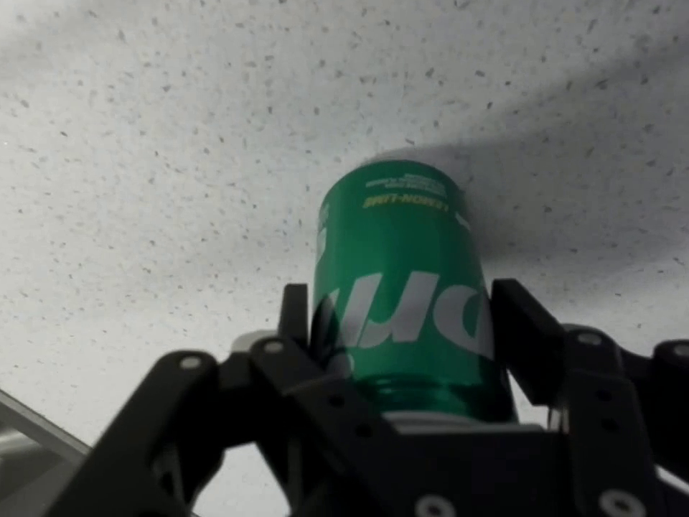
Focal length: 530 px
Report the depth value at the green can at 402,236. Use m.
Roughly 0.155 meters from the viewpoint.
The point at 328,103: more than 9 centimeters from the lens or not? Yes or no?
Yes
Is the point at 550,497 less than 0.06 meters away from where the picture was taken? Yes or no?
No
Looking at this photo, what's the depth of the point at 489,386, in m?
Somewhere near 0.131 meters.
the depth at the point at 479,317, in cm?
Roughly 14.6 centimeters.
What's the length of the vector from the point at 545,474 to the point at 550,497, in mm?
My estimate is 5 millimeters.
